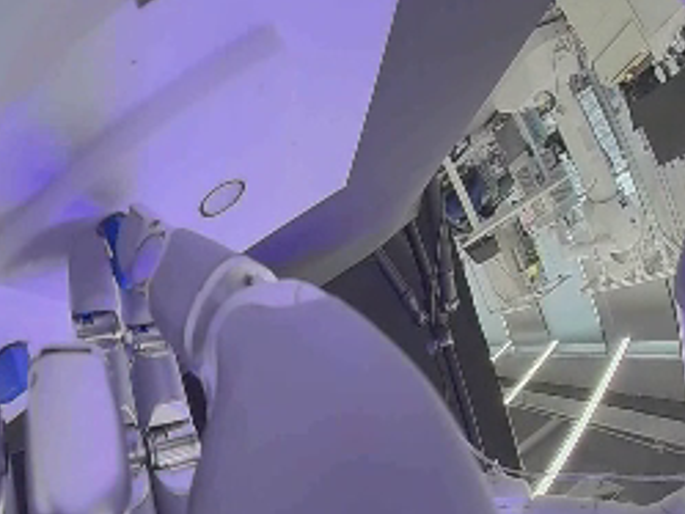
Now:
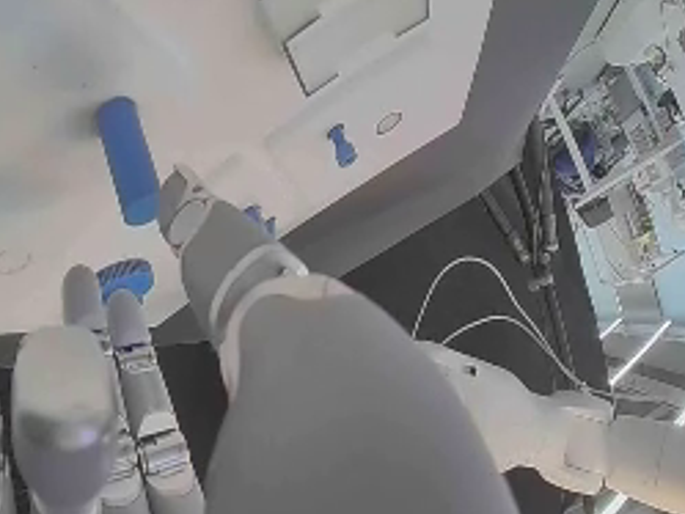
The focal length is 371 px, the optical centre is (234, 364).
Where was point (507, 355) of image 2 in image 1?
hidden
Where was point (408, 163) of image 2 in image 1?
[275, 242]
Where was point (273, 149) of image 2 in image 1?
[1, 278]
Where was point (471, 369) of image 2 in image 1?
hidden
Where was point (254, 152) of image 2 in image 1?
out of view
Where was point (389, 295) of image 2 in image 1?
hidden
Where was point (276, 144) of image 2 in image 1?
[1, 269]
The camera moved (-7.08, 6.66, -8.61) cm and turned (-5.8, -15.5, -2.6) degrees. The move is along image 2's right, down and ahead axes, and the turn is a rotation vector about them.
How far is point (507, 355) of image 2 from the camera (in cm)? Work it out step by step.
Match in image 1: hidden, so can't triangulate
Depth ≈ 63.9 cm
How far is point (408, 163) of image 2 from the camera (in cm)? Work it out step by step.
Match in image 1: (275, 242)
Lens distortion: too large to triangulate
Depth ≈ 33.4 cm
